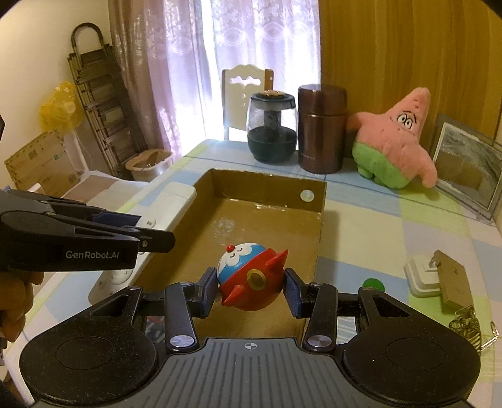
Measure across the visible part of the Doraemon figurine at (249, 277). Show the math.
True size ≈ 3.8 cm
Edges: (244, 310), (255, 243)
Apparent size = √((255 - 244)² + (310 - 243)²) = 68 px
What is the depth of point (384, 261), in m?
0.312
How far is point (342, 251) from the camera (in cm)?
33.6
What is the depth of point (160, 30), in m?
1.230
